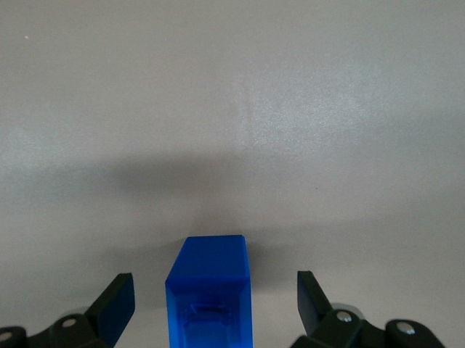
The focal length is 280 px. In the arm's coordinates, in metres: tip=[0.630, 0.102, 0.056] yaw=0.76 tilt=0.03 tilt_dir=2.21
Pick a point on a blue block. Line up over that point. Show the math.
Blue block: at (207, 284)
Going straight down, the gripper lands at: (218, 270)
Error right in the image ≈ -0.006 m
Error up in the image ≈ -0.004 m
Image right, in the arm's axes = (cos(yaw), sin(yaw)) = (cos(0.76), sin(0.76)) = (0.725, 0.689)
Image up, in the arm's axes = (-sin(yaw), cos(yaw)) = (-0.689, 0.725)
Move = error right × image right + error up × image up = -0.006 × (0.725, 0.689) + (-0.004) × (-0.689, 0.725) = (-0.002, -0.007) m
Target = tip + move = (0.630, 0.102) + (-0.002, -0.007) = (0.628, 0.095) m
Length of the move = √((-0.002)² + (-0.007)²) = 0.007 m
Lined up before moving (within 0.02 m)? 0.007 < 0.02, so yes
